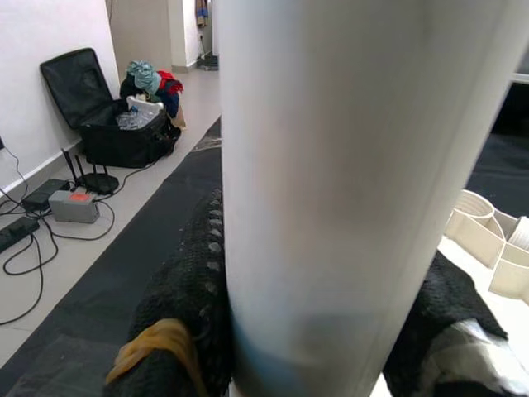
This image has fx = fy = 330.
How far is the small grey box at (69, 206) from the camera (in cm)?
115.1
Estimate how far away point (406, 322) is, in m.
0.059
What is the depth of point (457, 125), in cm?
4.8
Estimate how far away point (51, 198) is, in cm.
118.8
